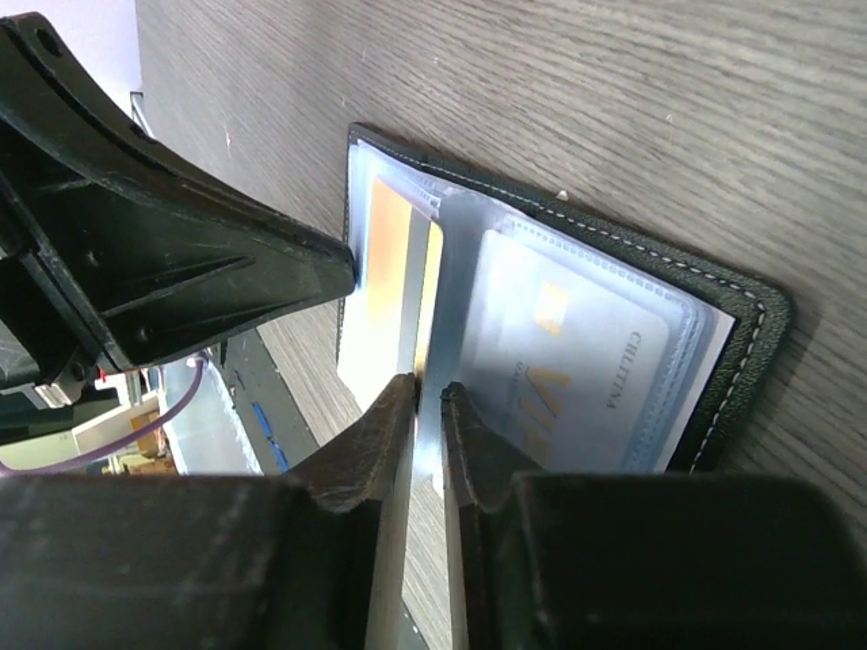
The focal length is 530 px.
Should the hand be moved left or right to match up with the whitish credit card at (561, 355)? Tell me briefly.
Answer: Hmm, right.
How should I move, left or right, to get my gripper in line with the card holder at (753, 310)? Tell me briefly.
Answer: From what I can see, right.
